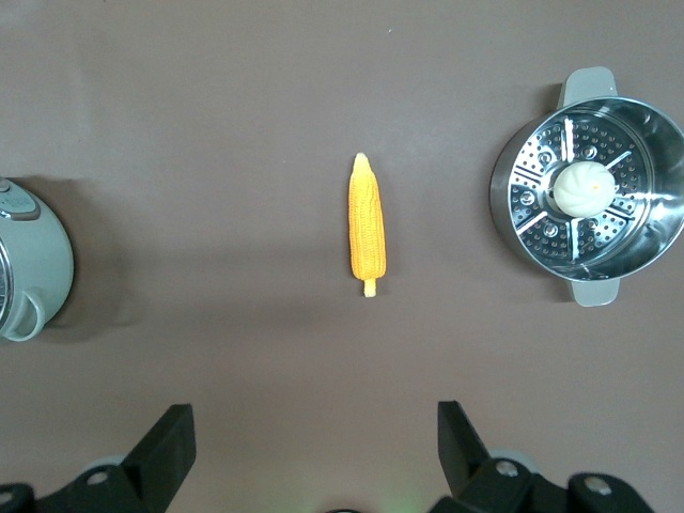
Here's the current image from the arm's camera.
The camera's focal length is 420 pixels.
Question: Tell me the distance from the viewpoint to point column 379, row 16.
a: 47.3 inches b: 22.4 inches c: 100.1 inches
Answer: b

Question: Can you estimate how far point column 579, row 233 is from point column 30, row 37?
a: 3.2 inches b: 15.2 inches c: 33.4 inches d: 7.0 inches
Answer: c

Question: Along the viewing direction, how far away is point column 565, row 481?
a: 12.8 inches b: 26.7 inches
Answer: b

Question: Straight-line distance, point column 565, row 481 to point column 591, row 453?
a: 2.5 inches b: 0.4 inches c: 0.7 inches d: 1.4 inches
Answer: a

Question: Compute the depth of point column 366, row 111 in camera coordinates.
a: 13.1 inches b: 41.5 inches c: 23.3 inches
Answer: c

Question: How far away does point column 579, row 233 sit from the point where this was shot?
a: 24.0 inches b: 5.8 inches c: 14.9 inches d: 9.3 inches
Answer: a

